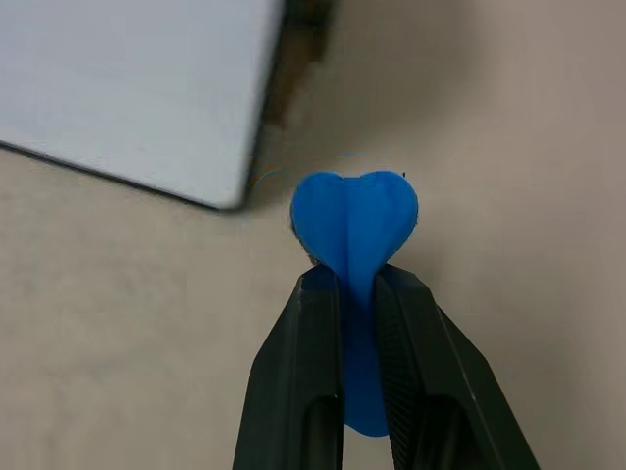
Operator: At what distance from the camera does the eraser at x=354, y=220 appear?
Robot: Approximately 9.7 cm.
Operator: How long would a straight line from the point at x=342, y=274 to the eraser at x=354, y=220 be?
Robot: Approximately 1.4 cm.
Operator: Am I right that the point at x=47, y=404 is closer to the camera than the point at x=342, y=274, or not? Answer yes or no.
Robot: No.
Operator: Would you say the point at x=137, y=186 is behind the point at x=463, y=366, depth-wise, from the camera's view? Answer yes or no.
Robot: Yes.
Operator: In this picture, how far from the camera is the point at x=83, y=283?
Robot: Approximately 14.7 cm.
Operator: dist the point at x=83, y=283 to the point at x=137, y=186?
Robot: Approximately 4.5 cm.
Operator: distance from camera to the point at x=364, y=219?
Robot: Approximately 9.6 cm.
Operator: Give me the depth of the point at x=491, y=398.
Robot: Approximately 6.1 cm.
